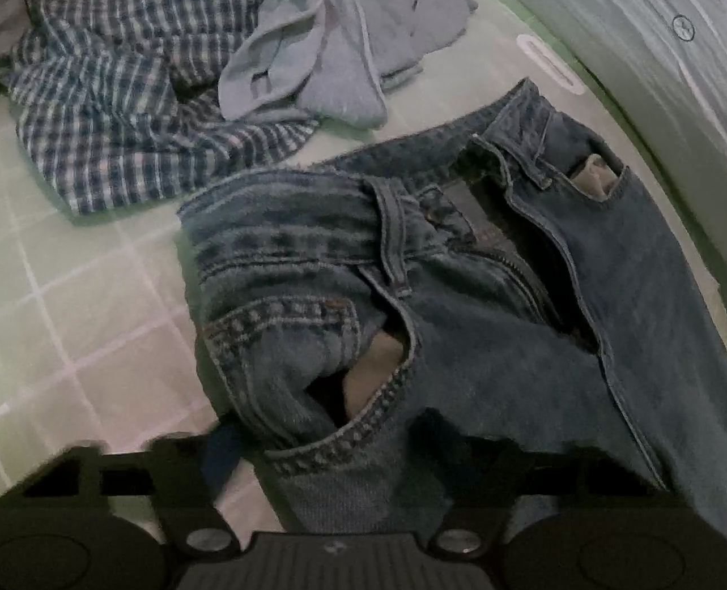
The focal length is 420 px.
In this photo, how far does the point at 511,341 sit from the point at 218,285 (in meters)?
0.140

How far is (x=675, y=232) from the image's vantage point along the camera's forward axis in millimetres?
385

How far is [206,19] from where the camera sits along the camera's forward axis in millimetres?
201

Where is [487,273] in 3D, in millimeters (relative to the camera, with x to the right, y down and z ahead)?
(61, -11, 204)

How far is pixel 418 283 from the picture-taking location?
19.0 centimetres

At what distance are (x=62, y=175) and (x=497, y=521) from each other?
0.209 metres

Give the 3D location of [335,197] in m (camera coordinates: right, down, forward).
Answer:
(-0.011, -0.039, 0.165)

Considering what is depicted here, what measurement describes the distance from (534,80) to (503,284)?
29.2cm

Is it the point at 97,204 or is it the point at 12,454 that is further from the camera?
the point at 97,204

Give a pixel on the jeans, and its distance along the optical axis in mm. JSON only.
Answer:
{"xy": [476, 313], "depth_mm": 195}

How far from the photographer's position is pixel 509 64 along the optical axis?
36.5 cm

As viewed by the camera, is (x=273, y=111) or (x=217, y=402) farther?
(x=273, y=111)

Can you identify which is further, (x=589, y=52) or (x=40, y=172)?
(x=589, y=52)

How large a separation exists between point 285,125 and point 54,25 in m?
0.154

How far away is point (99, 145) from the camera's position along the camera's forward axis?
0.165 meters

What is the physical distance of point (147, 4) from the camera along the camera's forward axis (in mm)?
183

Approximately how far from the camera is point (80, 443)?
0.425 ft

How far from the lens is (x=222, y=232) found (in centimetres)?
15.1
